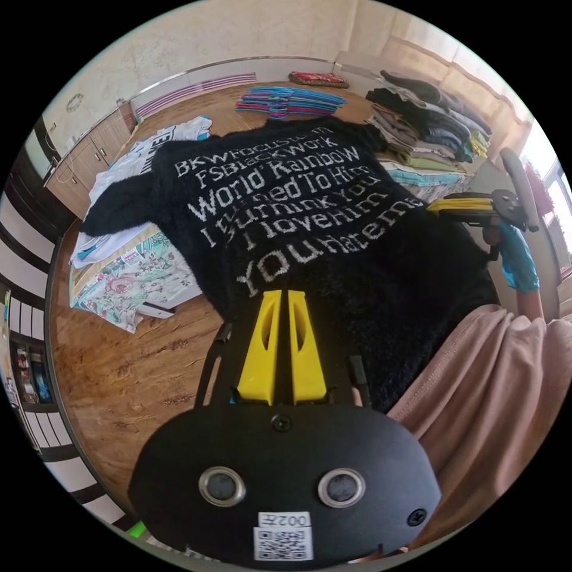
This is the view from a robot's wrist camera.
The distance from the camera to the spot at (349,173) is thirty-three centimetres.
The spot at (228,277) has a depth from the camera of twenty-four centimetres.
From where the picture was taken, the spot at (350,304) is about sixteen centimetres away.
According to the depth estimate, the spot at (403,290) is seventeen centimetres from the camera.
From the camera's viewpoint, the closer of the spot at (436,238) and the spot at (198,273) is the spot at (436,238).
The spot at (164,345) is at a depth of seventy-six centimetres.
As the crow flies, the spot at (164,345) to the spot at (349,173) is one hundred twelve centimetres.
